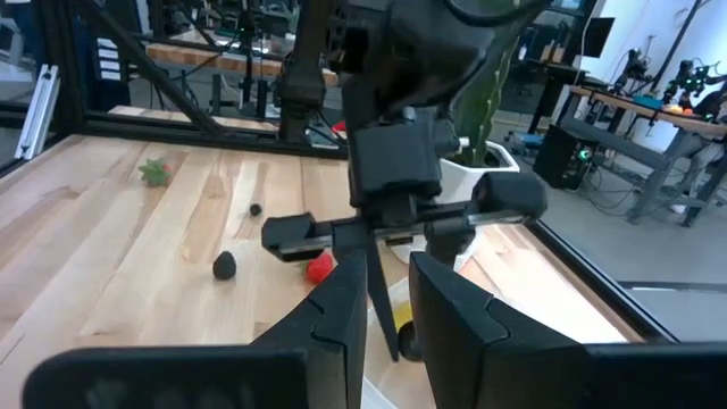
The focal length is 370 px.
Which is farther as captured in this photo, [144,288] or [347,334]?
[144,288]

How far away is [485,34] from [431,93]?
0.148 feet

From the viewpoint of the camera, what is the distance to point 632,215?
9.916 feet

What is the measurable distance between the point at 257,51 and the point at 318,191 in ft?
4.218

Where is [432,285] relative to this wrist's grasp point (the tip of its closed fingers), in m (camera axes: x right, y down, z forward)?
(0.005, -0.001, -0.027)

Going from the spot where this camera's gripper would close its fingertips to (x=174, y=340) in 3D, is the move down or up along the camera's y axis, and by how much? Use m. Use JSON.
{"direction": "down", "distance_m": 0.090}

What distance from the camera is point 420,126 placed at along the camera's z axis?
20.6cm

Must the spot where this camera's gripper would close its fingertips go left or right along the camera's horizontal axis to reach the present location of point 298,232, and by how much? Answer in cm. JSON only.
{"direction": "left", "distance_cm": 5.2}

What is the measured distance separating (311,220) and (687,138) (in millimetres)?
3800

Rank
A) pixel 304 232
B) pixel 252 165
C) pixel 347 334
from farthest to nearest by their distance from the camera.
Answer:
pixel 252 165 > pixel 304 232 > pixel 347 334

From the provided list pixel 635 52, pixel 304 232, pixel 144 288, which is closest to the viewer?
pixel 304 232

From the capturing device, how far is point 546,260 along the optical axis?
507 millimetres

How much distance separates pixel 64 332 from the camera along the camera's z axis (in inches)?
11.15

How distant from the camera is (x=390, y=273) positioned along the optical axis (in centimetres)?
42.2

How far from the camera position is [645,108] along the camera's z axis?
3.059 meters

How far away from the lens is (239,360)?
0.035 m

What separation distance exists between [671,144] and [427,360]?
12.633 ft

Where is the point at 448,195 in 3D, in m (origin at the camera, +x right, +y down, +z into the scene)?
(0.090, -0.009, 0.388)

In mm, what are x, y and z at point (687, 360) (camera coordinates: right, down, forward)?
(32, 15, 36)

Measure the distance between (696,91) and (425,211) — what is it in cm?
405.8

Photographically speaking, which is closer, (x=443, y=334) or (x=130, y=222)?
(x=443, y=334)

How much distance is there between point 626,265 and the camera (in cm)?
230.9

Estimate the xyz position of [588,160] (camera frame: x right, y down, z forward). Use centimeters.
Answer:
(211.2, -40.9, 343.4)

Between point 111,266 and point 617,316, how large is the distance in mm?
541

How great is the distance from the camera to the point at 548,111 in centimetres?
417.3

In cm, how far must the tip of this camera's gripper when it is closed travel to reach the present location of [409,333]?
15.1

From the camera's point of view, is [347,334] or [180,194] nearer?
[347,334]
